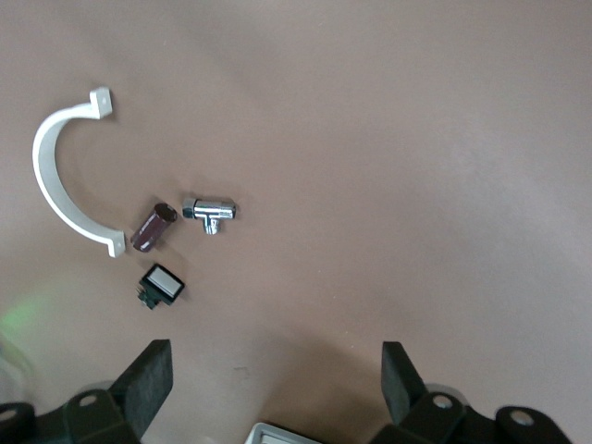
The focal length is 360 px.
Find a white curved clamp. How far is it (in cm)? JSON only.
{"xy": [46, 168], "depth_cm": 41.8}
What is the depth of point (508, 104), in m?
0.33
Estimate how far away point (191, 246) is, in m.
0.45
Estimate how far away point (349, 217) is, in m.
0.41
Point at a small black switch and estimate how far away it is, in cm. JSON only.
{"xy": [161, 284], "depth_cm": 45.6}
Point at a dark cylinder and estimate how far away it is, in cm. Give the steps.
Pixel: (154, 227)
Opposite edges: (136, 249), (171, 206)
Apparent size = √((171 − 136)² + (249 − 206)²) = 55 px
True size ≈ 6.6 cm
Depth = focal length × true size / apparent size = 360 × 6.6 / 55 = 43.2 cm
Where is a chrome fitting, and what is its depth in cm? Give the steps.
Pixel: (210, 211)
Opposite edges: (183, 215), (234, 217)
Apparent size = √((234 − 183)² + (217 − 215)²) = 51 px
True size ≈ 5.8 cm
Depth = focal length × true size / apparent size = 360 × 5.8 / 51 = 40.9 cm
